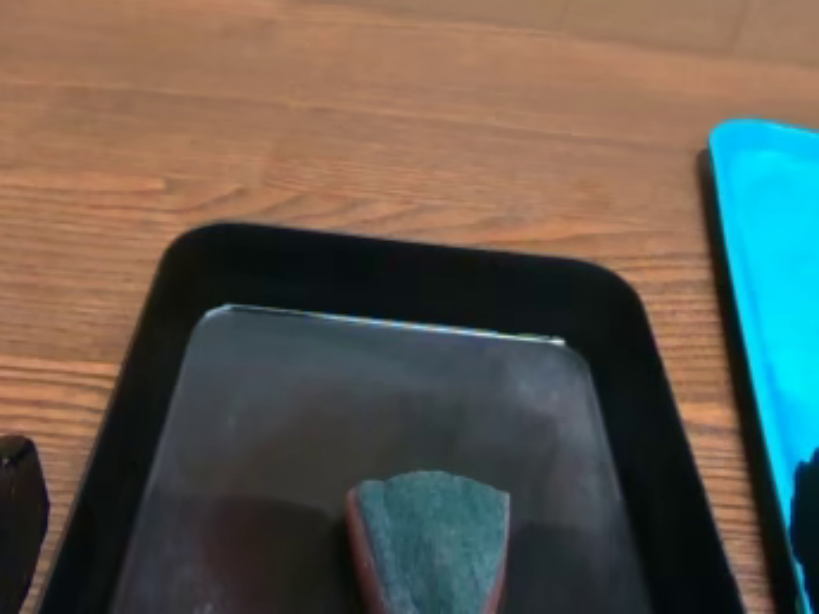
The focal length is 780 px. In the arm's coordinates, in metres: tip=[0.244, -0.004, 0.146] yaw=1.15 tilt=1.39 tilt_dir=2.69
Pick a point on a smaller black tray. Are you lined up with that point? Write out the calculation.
Smaller black tray: pixel (479, 322)
Spot straight below the gripper: below the image
Error right in the image ≈ 0.049 m
Error up in the image ≈ 0.179 m
Image right, in the arm's axes = (cos(yaw), sin(yaw)) = (cos(1.15), sin(1.15)) = (0.408, 0.913)
Image up, in the arm's axes = (-sin(yaw), cos(yaw)) = (-0.913, 0.408)
Move = error right · image right + error up · image up = 0.049 · (0.408, 0.913) + 0.179 · (-0.913, 0.408) = (-0.143, 0.118) m
New position = tip + move = (0.244, -0.004) + (-0.143, 0.118) = (0.101, 0.114) m
Length of the move = √((-0.143)² + 0.118²) = 0.185 m
Lined up (within 0.02 m)? 0.185 ≥ 0.02, so no
